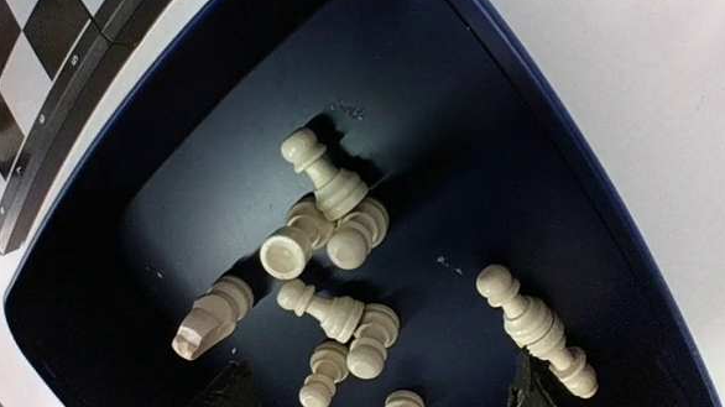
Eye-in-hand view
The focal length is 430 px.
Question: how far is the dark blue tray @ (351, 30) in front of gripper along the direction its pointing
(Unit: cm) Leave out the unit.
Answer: 6.9

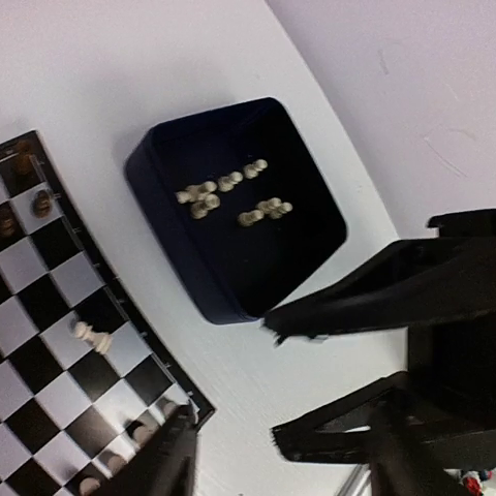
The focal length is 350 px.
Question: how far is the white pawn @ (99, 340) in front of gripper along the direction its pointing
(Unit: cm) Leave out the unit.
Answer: 11.5

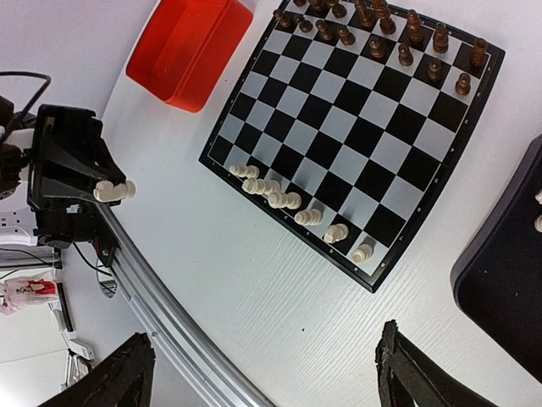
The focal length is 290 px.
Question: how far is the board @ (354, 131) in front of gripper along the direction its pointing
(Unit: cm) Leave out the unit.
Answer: 22.2

